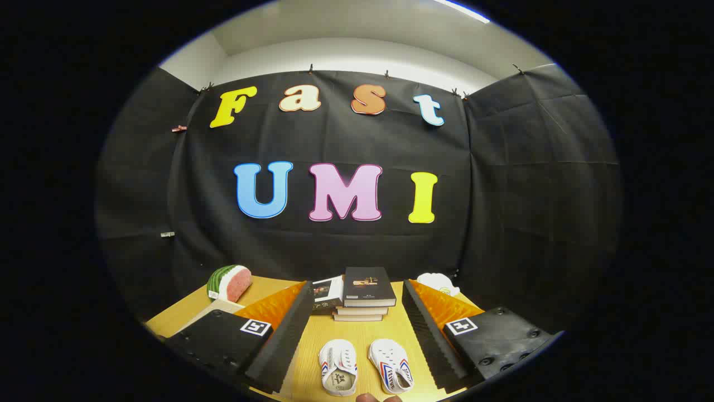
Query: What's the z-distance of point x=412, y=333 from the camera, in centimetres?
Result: About 42.4 cm
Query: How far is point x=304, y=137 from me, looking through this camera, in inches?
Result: About 34.1 in
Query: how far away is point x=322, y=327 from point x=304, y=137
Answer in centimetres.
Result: About 97.5 cm
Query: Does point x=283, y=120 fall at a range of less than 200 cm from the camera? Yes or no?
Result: Yes
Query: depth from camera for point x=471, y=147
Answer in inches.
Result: About 41.2 in
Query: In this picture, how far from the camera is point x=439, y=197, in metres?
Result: About 1.014 m
